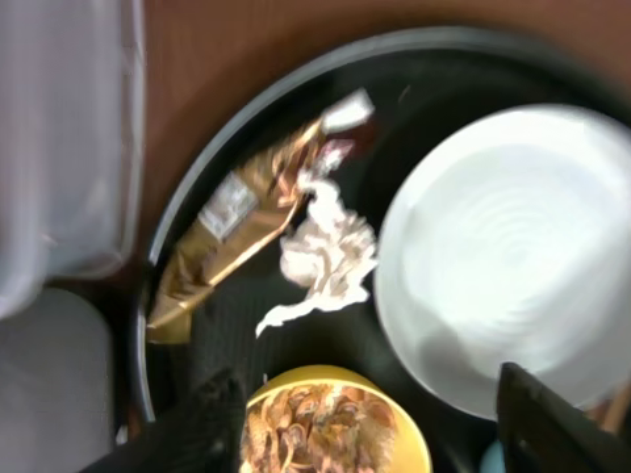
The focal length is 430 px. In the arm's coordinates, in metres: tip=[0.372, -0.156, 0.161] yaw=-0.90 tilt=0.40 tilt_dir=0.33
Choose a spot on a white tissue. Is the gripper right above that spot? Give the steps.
White tissue: pixel (327, 256)
Where the gripper would land: (337, 281)
Offset right in the image ≈ -0.005 m
Offset up in the image ≈ 0.013 m
Image right, in the arm's axes = (cos(yaw), sin(yaw)) = (cos(-0.90), sin(-0.90)) = (0.622, -0.783)
Image up, in the arm's axes = (-sin(yaw), cos(yaw)) = (0.783, 0.622)
Move = offset right * image right + offset up * image up = -0.005 * (0.622, -0.783) + 0.013 * (0.783, 0.622) = (0.007, 0.012) m
Goal = tip + move = (0.372, -0.156) + (0.007, 0.012) = (0.379, -0.144) m
Distance to move = sqrt(0.007^2 + 0.012^2) = 0.014 m
Lined up (within 0.02 m)? 0.014 < 0.02, so yes
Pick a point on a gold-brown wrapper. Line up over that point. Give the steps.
Gold-brown wrapper: pixel (239, 226)
Where the gripper would land: (337, 281)
Offset right in the image ≈ -0.051 m
Offset up in the image ≈ 0.028 m
Image right, in the arm's axes = (cos(yaw), sin(yaw)) = (cos(-0.90), sin(-0.90)) = (0.622, -0.783)
Image up, in the arm's axes = (-sin(yaw), cos(yaw)) = (0.783, 0.622)
Move = offset right * image right + offset up * image up = -0.051 * (0.622, -0.783) + 0.028 * (0.783, 0.622) = (-0.010, 0.057) m
Goal = tip + move = (0.372, -0.156) + (-0.010, 0.057) = (0.362, -0.099) m
Distance to move = sqrt((-0.010)^2 + 0.057^2) = 0.058 m
Lined up to begin with (within 0.02 m)? 0.058 >= 0.02, so no
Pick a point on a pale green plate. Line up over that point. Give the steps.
Pale green plate: pixel (531, 256)
Where the gripper would land: (337, 281)
Offset right in the image ≈ 0.123 m
Offset up in the image ≈ 0.008 m
Image right, in the arm's axes = (cos(yaw), sin(yaw)) = (cos(-0.90), sin(-0.90)) = (0.622, -0.783)
Image up, in the arm's axes = (-sin(yaw), cos(yaw)) = (0.783, 0.622)
Move = offset right * image right + offset up * image up = 0.123 * (0.622, -0.783) + 0.008 * (0.783, 0.622) = (0.083, -0.091) m
Goal = tip + move = (0.372, -0.156) + (0.083, -0.091) = (0.455, -0.247) m
Distance to move = sqrt(0.083^2 + (-0.091)^2) = 0.123 m
Lined up to begin with (within 0.02 m)? 0.123 >= 0.02, so no
